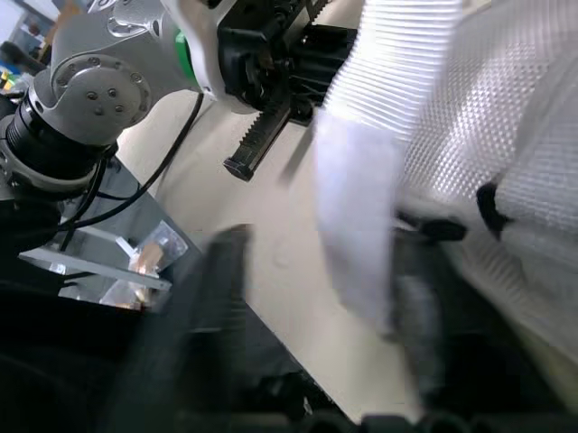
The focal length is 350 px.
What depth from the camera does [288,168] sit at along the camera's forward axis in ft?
0.72

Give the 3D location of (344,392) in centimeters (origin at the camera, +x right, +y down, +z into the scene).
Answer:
(2.3, 7.3, 14.5)

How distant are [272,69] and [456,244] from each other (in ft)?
0.40

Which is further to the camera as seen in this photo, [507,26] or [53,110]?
[53,110]

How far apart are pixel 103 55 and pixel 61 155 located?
7.9 centimetres

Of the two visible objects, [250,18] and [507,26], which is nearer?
[507,26]

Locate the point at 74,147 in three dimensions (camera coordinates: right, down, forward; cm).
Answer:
(-14.3, -4.6, 23.2)

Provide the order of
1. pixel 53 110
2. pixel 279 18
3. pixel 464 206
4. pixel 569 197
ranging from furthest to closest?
pixel 53 110
pixel 279 18
pixel 464 206
pixel 569 197

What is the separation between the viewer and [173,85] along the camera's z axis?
21.7 centimetres

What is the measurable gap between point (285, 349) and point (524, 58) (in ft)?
0.49

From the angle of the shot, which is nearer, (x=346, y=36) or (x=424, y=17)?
(x=424, y=17)

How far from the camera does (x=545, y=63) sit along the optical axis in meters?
0.07

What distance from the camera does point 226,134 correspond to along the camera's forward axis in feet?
0.94

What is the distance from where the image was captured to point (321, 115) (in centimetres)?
8.0

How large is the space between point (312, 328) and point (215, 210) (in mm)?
123

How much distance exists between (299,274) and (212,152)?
151mm

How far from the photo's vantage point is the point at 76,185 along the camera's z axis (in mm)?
262

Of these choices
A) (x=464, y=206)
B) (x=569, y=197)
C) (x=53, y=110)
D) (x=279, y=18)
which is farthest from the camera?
(x=53, y=110)

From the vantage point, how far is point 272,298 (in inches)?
7.46

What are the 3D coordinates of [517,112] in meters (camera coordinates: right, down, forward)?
(0.047, -0.022, 0.071)

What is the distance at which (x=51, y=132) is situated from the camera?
22.1 cm

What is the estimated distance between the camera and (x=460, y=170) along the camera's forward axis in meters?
0.08
